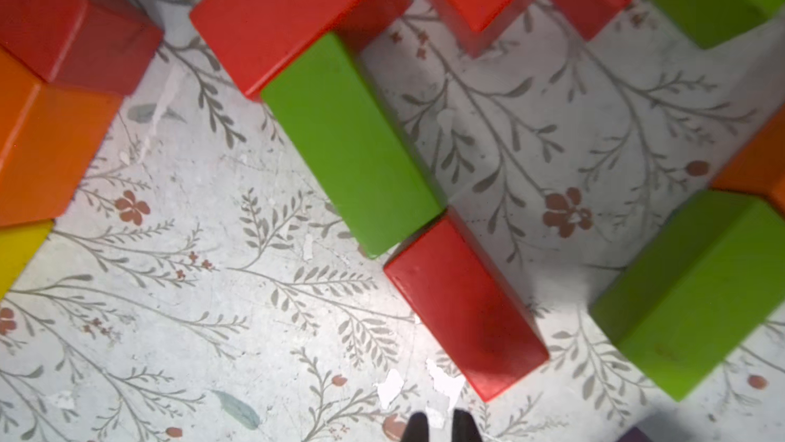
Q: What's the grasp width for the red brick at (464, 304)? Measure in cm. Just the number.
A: 2.8
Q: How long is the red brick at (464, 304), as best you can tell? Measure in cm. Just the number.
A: 5.7
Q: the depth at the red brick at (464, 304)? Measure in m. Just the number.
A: 0.118
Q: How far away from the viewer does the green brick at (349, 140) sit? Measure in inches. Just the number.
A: 4.3
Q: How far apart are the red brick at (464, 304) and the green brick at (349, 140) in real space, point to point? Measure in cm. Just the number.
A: 6.1
